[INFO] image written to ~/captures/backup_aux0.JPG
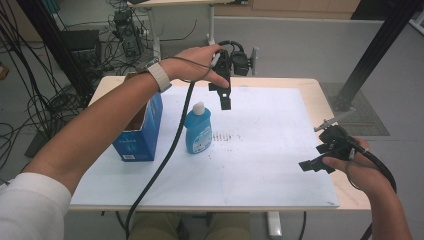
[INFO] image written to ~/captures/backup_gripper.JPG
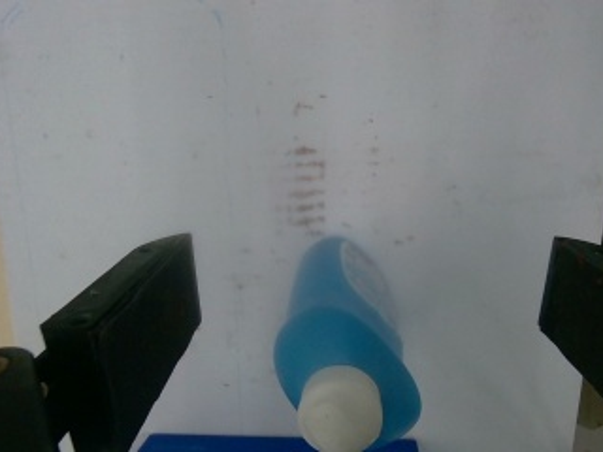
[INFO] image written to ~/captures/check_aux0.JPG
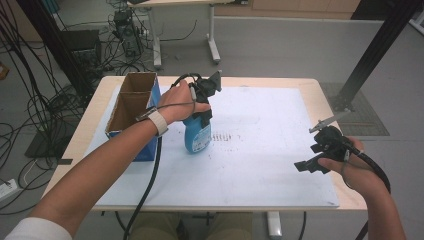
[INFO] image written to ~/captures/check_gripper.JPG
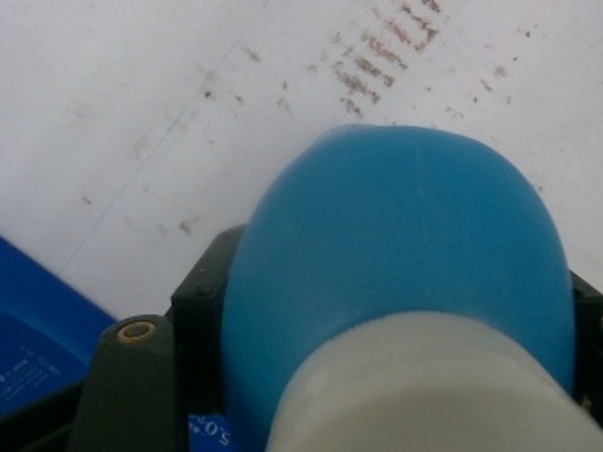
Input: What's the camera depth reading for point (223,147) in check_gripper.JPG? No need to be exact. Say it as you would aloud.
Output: Two hundred thirty-one millimetres.
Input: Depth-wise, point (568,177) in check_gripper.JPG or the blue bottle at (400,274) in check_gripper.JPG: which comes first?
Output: The blue bottle at (400,274) in check_gripper.JPG.
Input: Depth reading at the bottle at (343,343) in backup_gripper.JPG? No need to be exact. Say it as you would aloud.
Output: One hundred seventy-three millimetres.
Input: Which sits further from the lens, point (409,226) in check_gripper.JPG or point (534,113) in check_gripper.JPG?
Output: Point (534,113) in check_gripper.JPG.
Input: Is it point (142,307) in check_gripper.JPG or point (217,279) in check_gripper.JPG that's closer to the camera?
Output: Point (217,279) in check_gripper.JPG.
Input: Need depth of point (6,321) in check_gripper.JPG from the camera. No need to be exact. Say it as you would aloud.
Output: Two hundred seven millimetres.
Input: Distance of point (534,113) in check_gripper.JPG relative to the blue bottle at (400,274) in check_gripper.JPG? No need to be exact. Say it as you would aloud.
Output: Two hundred millimetres.
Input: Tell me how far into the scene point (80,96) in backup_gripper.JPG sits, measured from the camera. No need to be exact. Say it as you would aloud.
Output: Three hundred thirty-six millimetres.
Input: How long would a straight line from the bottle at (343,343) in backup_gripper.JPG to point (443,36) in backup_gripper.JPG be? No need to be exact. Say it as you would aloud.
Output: Two hundred forty-six millimetres.
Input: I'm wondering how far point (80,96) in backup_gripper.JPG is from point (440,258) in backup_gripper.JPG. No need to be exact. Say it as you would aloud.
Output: Three hundred nineteen millimetres.
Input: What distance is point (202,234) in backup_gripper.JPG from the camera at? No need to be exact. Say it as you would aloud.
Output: Three hundred forty-six millimetres.
